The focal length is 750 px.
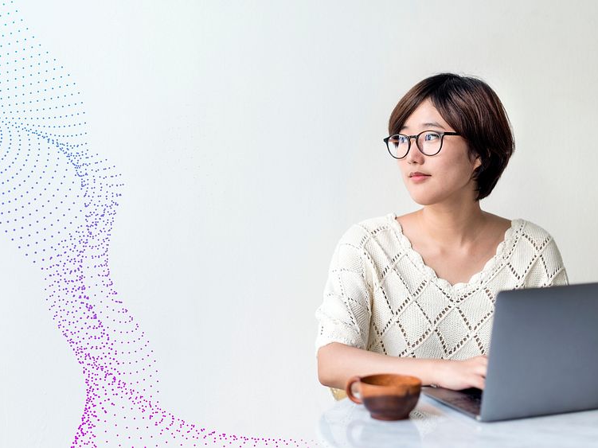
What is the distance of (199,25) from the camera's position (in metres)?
2.25

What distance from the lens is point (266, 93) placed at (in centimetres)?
231

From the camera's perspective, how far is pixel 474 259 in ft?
6.12

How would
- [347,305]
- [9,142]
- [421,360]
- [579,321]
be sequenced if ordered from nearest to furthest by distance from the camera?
1. [579,321]
2. [421,360]
3. [347,305]
4. [9,142]

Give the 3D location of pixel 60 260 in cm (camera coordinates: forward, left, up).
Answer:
(222, 70, -11)

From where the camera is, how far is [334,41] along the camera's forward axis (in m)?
2.33

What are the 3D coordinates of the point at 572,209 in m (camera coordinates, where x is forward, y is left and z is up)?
(2.45, -0.91, 0.05)

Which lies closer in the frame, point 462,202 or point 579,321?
point 579,321

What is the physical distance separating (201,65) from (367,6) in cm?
56

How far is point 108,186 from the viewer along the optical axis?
2235mm

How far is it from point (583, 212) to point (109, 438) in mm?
1676

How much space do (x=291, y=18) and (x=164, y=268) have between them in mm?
859

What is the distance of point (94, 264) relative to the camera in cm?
224

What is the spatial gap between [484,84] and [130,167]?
1059mm

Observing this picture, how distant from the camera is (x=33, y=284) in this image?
2205 mm

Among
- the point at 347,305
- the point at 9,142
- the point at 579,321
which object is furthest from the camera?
the point at 9,142

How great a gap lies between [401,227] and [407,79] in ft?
2.14

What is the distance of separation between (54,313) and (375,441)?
137cm

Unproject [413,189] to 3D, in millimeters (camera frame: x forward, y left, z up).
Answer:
(1796, -277, 83)

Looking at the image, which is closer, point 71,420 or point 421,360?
point 421,360

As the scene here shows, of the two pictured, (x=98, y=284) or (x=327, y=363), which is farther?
(x=98, y=284)

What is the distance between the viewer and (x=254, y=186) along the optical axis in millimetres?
2320

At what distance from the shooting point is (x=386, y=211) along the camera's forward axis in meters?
2.41
